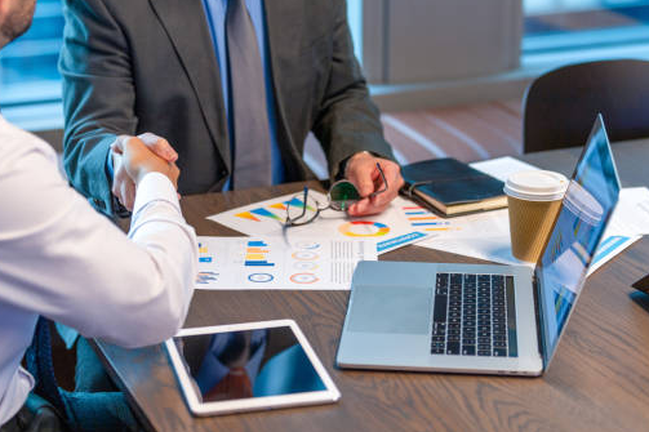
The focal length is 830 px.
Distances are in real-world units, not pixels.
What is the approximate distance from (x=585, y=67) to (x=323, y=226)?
3.50ft

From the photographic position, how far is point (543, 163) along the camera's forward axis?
6.10 feet

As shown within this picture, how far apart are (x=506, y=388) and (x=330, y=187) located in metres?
0.70

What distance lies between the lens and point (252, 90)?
6.39 ft

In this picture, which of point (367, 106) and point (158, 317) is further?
point (367, 106)

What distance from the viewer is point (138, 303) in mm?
970

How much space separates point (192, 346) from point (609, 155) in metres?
0.62

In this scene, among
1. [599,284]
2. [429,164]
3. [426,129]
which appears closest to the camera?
[599,284]

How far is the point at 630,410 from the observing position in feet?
3.31

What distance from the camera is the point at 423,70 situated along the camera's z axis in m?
3.79

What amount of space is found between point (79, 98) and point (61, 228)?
37.8 inches

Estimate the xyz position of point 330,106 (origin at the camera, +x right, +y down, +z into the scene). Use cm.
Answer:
(2, -28, 211)

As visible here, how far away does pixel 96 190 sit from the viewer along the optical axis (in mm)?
1612

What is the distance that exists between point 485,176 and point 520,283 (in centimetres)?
46

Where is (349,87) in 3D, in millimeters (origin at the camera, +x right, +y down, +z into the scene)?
(63, -332, 2132)

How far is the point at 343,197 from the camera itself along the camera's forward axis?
1.65 m

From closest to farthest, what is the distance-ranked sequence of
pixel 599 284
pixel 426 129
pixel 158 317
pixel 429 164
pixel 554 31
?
pixel 158 317 → pixel 599 284 → pixel 429 164 → pixel 426 129 → pixel 554 31

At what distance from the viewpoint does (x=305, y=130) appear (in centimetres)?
210

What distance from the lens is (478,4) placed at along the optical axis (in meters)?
3.75

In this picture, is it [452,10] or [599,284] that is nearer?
[599,284]

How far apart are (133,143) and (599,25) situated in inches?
136

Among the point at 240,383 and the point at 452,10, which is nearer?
the point at 240,383

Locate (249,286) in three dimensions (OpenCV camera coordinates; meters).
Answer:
(-0.12, 0.11, 1.33)
